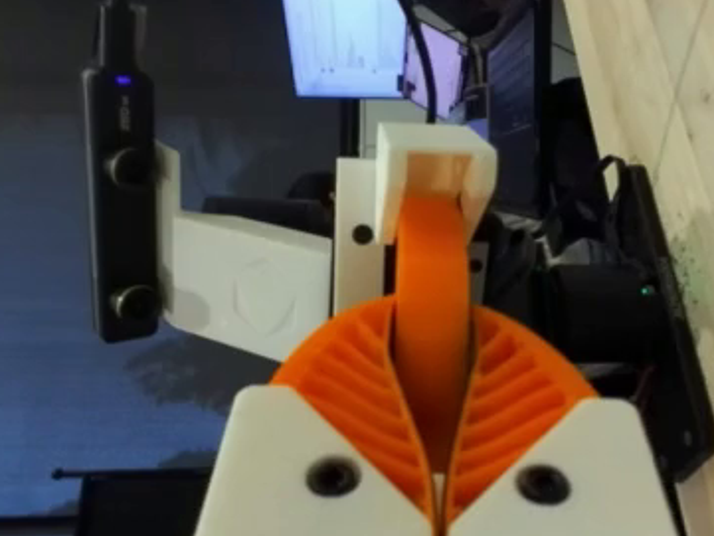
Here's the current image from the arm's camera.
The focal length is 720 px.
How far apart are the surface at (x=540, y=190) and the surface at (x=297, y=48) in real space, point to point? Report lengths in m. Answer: Roughly 0.629 m
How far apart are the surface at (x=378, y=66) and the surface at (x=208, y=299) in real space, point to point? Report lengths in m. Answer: Roughly 0.974 m
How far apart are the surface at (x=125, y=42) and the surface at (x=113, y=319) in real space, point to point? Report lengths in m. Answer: Roughly 0.096 m
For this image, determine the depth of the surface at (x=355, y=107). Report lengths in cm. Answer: Roughly 165.4 cm
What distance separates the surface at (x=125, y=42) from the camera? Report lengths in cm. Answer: Roughly 25.2 cm
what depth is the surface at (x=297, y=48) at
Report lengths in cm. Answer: Roughly 120.1 cm
